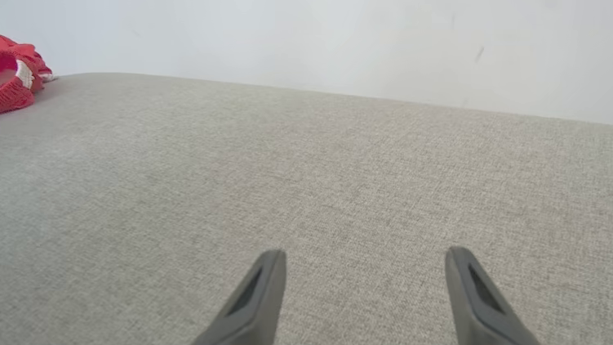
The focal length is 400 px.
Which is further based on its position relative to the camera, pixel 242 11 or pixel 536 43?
pixel 242 11

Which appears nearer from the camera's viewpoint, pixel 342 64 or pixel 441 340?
pixel 441 340

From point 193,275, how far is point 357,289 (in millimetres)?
66

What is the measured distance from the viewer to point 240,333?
3.10 inches

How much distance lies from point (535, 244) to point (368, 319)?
0.244ft

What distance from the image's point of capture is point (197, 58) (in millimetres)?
705

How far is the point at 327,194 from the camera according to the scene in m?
0.196

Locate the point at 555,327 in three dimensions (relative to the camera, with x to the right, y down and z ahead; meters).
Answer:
(0.079, 0.048, 0.109)

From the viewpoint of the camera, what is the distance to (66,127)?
32.4 cm

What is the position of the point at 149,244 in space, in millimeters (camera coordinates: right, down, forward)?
(-67, 32, 184)

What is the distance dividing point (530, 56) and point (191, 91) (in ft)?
1.152

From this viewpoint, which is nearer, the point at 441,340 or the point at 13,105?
the point at 441,340

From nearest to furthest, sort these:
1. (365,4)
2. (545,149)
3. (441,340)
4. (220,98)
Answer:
(441,340), (545,149), (220,98), (365,4)

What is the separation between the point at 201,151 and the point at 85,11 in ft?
2.197

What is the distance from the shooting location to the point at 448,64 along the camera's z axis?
1.600 feet

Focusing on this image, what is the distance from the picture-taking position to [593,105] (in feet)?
1.345

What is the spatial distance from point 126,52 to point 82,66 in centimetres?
14.0

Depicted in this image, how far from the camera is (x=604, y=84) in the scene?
39.7cm

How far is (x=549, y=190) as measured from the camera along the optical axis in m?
0.172

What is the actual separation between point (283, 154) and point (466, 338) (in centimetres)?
17.3

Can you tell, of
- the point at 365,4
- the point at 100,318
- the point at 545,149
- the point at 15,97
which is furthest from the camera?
the point at 365,4

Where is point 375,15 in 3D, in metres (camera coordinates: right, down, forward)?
(0.087, -0.188, 0.515)

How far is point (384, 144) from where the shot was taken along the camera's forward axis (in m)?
0.234
